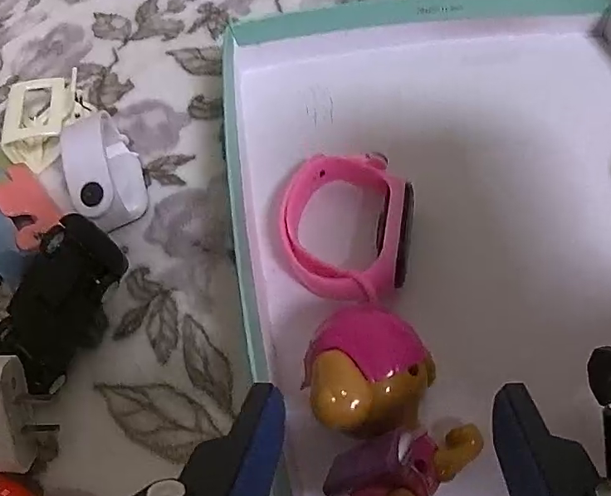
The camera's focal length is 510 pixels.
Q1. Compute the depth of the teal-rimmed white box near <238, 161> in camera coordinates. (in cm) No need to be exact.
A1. 19 cm.

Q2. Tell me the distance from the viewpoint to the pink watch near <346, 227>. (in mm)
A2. 202 mm.

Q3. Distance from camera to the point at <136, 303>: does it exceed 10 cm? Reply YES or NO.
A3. YES.

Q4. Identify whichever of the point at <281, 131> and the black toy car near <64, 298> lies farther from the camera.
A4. The point at <281, 131>.

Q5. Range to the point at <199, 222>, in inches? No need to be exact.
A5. 8 in.

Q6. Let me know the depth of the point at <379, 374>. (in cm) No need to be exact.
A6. 13 cm.

